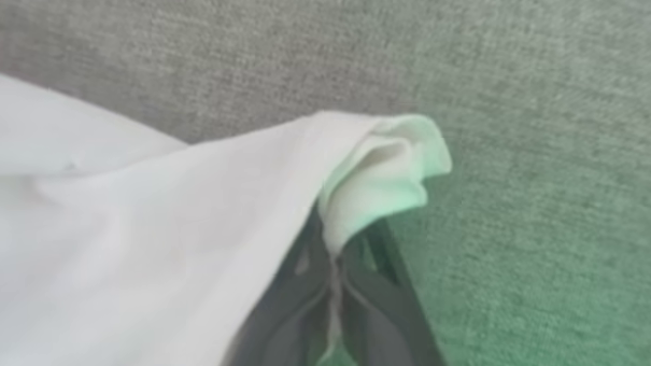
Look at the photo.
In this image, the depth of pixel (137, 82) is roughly 10.7 cm.
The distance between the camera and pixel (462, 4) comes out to 10.1 cm.
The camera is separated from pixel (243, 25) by 10.5 cm.
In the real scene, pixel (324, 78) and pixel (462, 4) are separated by 3.1 cm, point to point.
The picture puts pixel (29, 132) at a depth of 8.8 cm.
